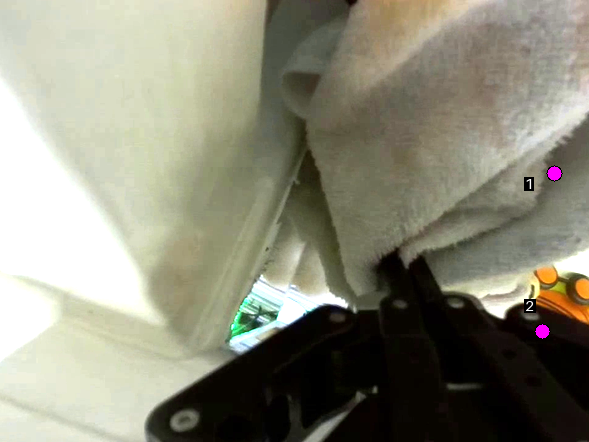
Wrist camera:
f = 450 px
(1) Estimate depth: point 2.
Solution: about 4.3 inches
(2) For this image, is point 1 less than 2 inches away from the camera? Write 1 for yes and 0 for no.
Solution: 0
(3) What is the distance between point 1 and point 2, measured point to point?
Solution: about 1.9 inches
